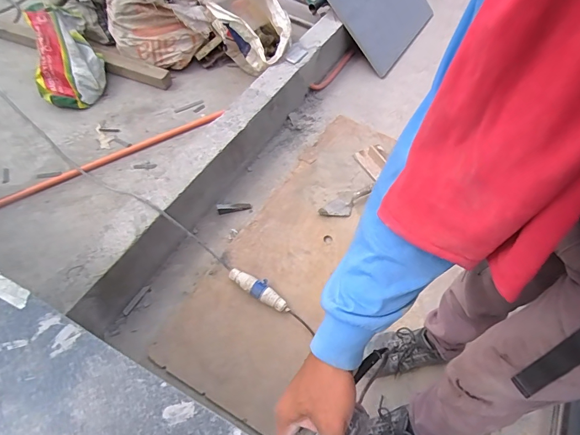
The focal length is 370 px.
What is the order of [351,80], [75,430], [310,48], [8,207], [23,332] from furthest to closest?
[351,80], [310,48], [8,207], [23,332], [75,430]

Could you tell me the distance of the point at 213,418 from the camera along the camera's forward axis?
459mm

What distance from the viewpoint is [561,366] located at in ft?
1.54

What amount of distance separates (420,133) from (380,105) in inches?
61.74

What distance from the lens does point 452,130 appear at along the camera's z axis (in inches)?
10.02

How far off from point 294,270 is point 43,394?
2.723 ft

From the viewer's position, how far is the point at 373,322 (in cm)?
34.9

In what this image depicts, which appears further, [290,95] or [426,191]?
[290,95]

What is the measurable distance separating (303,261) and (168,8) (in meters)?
1.30

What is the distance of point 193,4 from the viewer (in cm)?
176.6

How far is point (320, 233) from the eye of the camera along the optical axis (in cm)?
131.5

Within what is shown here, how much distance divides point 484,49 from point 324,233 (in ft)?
3.66

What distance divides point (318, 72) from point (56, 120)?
113.0 cm

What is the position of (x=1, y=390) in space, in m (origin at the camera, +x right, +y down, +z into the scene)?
(-0.345, 0.208, 0.476)

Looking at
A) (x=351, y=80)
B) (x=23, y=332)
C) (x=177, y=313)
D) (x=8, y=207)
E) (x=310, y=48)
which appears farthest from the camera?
(x=351, y=80)

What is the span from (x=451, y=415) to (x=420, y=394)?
0.19m

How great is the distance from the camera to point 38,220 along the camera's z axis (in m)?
1.34

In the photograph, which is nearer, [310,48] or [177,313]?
[177,313]

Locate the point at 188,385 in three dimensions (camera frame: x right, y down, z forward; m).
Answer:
(-0.275, 0.459, 1.044)

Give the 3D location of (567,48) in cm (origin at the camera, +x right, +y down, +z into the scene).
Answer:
(14.2, -8.7, 18.2)

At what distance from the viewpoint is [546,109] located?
203 mm

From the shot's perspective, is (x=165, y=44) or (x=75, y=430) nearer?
(x=75, y=430)

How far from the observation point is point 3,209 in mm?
1398
